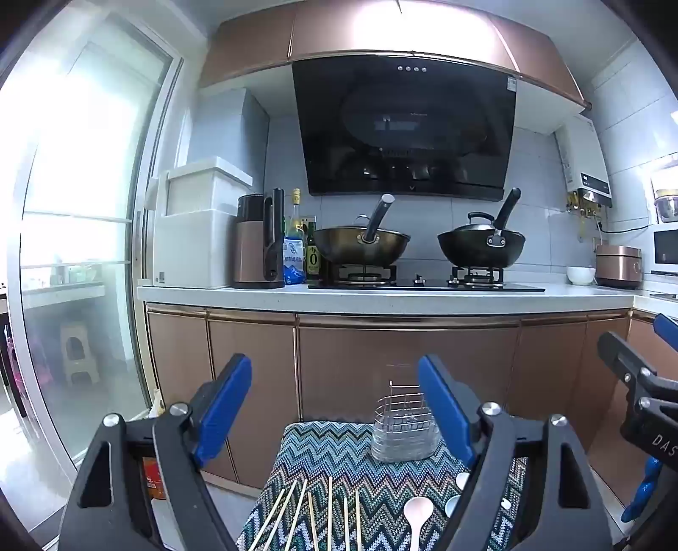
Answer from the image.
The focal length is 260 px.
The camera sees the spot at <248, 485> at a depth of 27.3 inches.
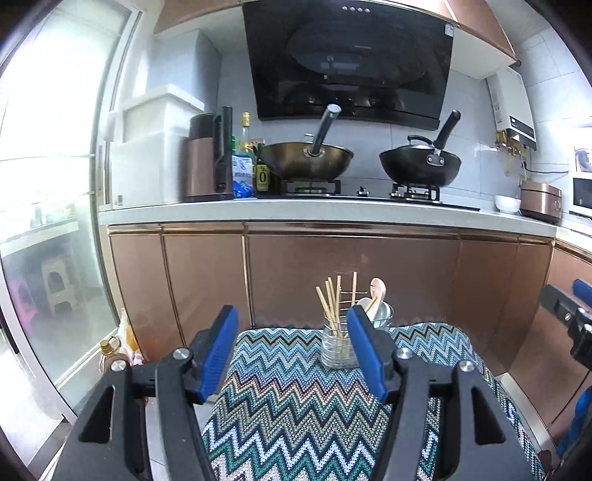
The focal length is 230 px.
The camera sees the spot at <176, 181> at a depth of 22.6 inches.
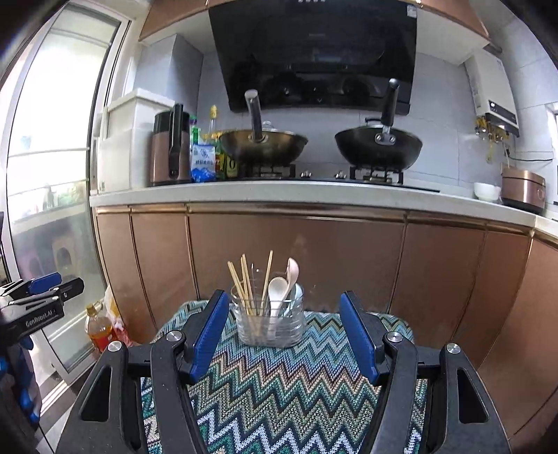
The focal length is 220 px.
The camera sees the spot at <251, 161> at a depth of 28.7 inches.
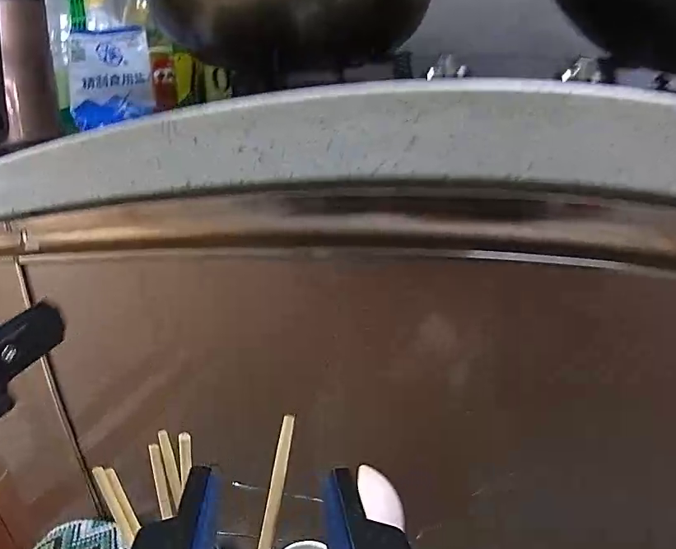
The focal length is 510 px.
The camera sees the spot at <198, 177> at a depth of 10.5 inches.
